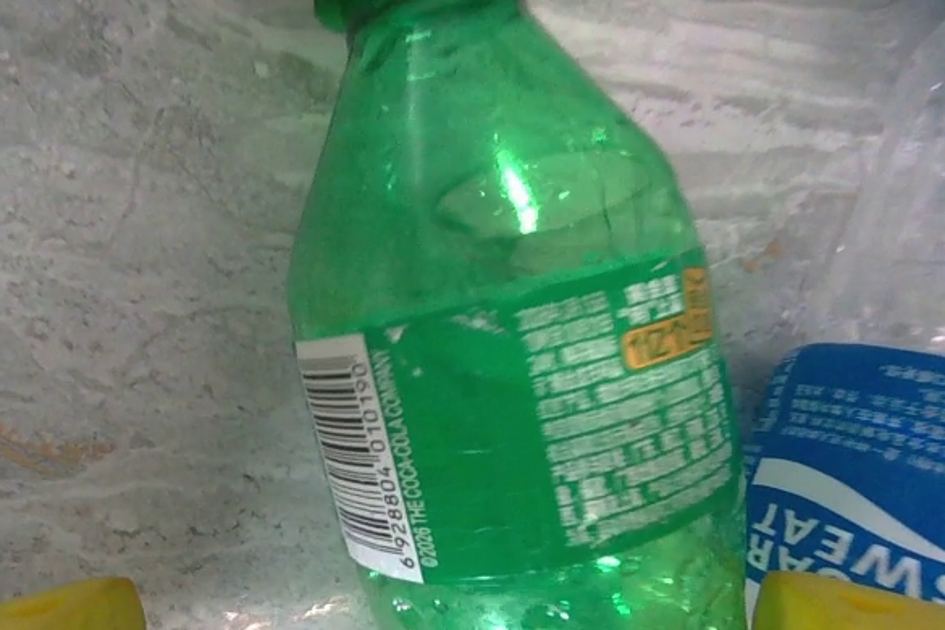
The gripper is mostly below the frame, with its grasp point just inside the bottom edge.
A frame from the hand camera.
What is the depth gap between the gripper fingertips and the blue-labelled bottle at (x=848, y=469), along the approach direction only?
I'd say 19 millimetres.
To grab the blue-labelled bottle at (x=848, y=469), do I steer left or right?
right
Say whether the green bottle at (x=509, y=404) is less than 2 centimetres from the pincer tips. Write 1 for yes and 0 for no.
0
